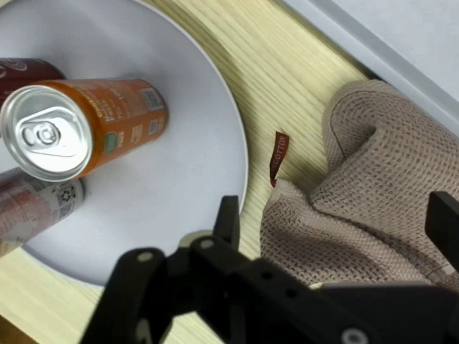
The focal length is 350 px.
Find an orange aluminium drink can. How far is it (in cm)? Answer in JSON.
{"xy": [74, 122], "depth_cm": 18.8}
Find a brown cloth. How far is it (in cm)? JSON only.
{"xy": [344, 235], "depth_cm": 26.3}
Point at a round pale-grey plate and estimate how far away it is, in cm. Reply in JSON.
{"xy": [155, 192], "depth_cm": 31.2}
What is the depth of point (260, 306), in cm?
8.5
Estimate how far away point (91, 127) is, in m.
0.19
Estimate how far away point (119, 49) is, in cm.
27.7
